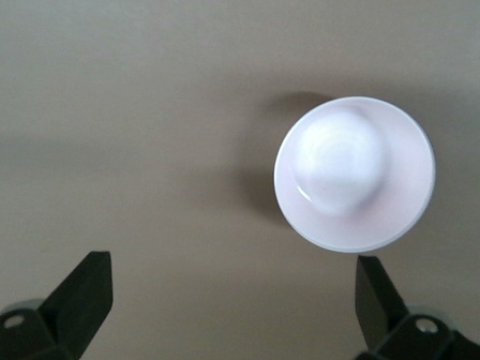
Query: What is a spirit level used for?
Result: A spirit level is used to check whether a surface is perfectly horizontal or vertical.
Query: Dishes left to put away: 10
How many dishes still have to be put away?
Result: There are 10 dishes left to put away.
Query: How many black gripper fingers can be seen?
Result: There are two black gripper fingers in view.
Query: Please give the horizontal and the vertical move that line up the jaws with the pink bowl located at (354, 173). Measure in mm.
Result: 88 millimeters right and 4 millimeters up
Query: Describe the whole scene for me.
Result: A round, pale bowl with a slight pink tint sits on a plain beige surface, casting a soft shadow to its left. Two black gripper fingers reach in from the bottom corners, and the rest of the surface is empty.
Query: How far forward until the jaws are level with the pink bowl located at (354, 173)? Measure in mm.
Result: ~182 millimeters
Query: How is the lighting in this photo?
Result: Dim and soft, with slight glare
